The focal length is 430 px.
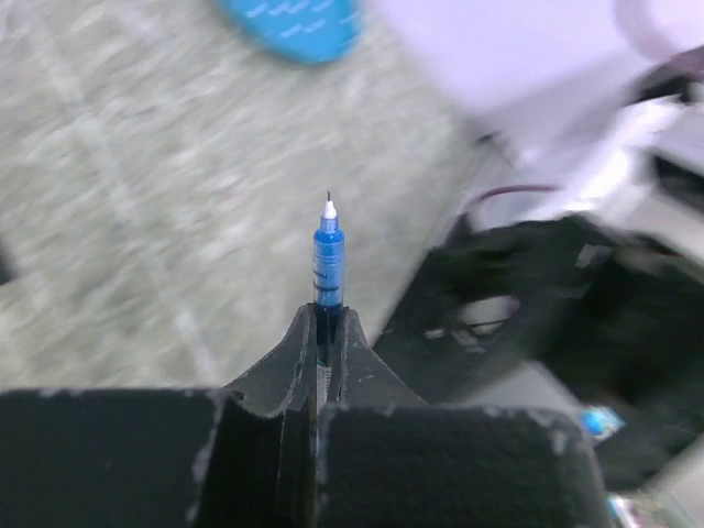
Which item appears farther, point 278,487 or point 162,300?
point 162,300

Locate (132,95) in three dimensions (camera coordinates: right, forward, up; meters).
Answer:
(-0.182, 0.356, 0.143)

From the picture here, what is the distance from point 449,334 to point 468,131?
12.59 inches

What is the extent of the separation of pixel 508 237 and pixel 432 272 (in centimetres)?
10.1

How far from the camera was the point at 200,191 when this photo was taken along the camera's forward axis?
36.9 centimetres

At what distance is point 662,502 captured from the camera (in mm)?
653

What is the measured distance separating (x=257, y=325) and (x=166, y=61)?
0.818 feet

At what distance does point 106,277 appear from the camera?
311 mm

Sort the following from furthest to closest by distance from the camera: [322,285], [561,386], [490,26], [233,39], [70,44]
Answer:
[490,26] > [233,39] > [70,44] > [561,386] > [322,285]

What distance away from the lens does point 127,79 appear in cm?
35.7

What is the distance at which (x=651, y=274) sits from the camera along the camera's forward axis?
195 mm

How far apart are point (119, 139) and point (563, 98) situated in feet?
1.84

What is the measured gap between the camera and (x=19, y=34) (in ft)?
1.04

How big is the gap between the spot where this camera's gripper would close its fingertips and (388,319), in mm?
309

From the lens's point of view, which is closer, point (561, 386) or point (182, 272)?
point (561, 386)

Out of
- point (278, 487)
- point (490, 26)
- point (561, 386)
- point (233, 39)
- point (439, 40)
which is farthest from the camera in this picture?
point (439, 40)

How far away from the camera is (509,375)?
0.24 m

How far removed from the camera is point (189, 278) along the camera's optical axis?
0.34 m

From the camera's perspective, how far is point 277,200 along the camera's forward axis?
16.21 inches

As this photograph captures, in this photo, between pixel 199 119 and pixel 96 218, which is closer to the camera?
pixel 96 218

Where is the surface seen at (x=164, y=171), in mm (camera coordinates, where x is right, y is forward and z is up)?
(-154, 355, 79)

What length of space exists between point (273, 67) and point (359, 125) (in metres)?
0.11

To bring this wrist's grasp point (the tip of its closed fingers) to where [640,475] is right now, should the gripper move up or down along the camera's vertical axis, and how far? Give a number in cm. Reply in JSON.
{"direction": "down", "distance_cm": 7.9}

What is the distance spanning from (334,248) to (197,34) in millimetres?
381

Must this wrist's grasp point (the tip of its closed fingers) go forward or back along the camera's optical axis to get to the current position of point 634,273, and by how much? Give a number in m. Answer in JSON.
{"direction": "forward", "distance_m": 0.053}

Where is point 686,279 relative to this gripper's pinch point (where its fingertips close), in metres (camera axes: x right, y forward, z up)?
(0.151, 0.034, 0.012)

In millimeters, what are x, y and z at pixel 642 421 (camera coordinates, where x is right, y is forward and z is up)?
(129, 188, -68)
